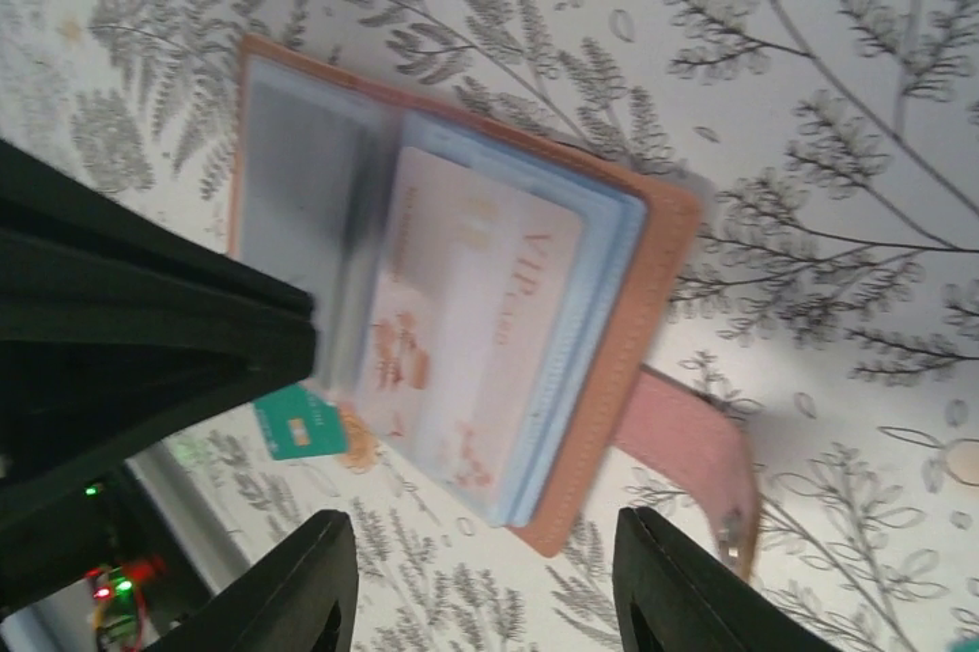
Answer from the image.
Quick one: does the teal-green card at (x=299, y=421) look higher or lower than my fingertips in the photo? higher
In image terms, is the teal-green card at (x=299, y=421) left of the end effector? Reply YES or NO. YES
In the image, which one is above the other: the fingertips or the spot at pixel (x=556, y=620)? the fingertips
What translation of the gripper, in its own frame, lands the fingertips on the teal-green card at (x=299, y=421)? 0.075 m to the left; 0.056 m down; 0.115 m forward
